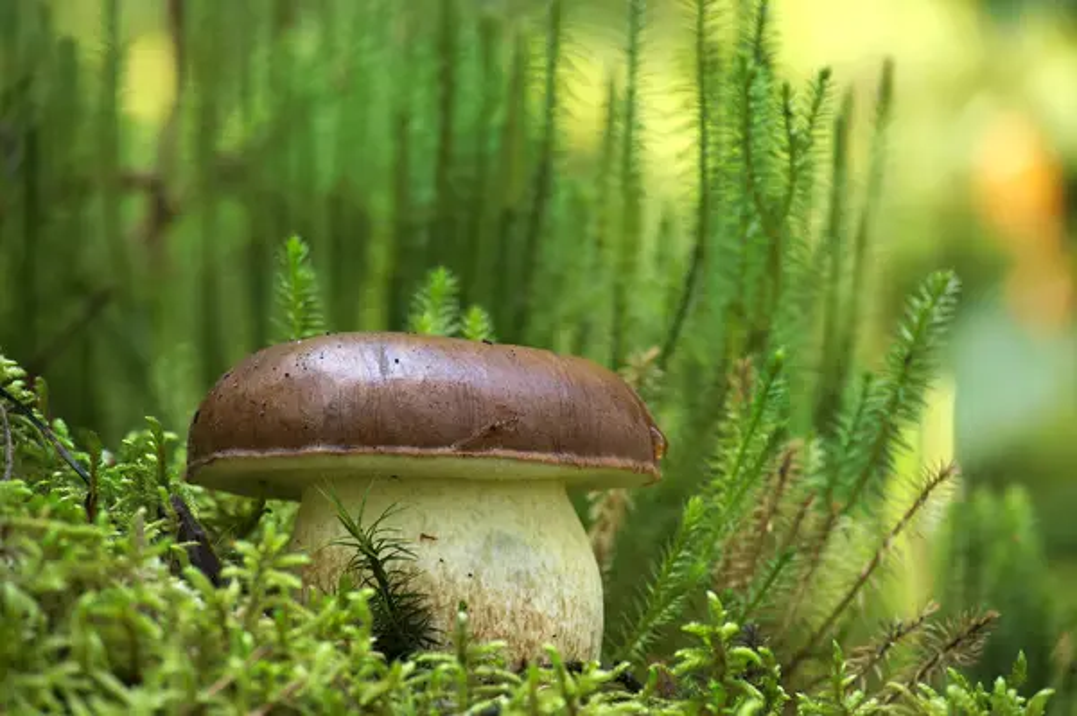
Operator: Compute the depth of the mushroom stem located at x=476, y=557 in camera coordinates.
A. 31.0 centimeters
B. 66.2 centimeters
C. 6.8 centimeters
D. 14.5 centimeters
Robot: A. 31.0 centimeters
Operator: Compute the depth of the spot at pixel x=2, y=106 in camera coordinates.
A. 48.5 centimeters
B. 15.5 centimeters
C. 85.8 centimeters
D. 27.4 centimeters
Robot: A. 48.5 centimeters
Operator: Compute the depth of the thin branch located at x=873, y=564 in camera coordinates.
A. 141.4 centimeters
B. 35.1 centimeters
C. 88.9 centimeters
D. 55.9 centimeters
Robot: B. 35.1 centimeters
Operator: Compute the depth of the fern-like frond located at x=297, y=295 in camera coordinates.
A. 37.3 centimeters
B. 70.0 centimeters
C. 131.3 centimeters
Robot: A. 37.3 centimeters
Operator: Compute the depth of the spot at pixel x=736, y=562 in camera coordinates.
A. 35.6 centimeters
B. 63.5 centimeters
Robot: A. 35.6 centimeters
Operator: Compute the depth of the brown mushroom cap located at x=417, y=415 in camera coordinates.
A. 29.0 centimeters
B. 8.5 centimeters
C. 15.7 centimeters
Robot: A. 29.0 centimeters
